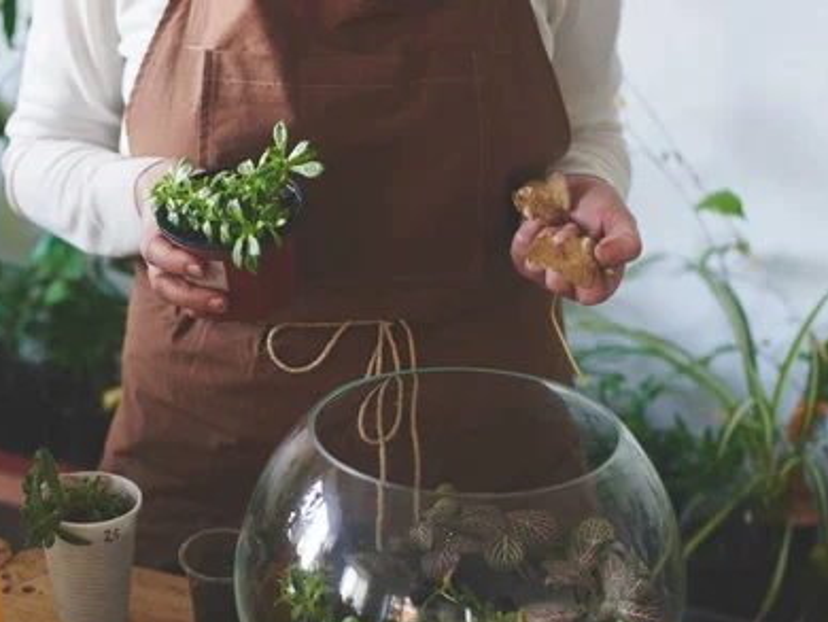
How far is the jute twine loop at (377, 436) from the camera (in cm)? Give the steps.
Opposite edges: (300, 321), (416, 522)
True span ≈ 18.5 cm
Apparent span = √((416 - 300)² + (522 - 321)²) = 232 px
Focal length ≈ 1360 px
Depth = focal length × true span / apparent span = 1360 × 18.5 / 232 = 108.4 cm
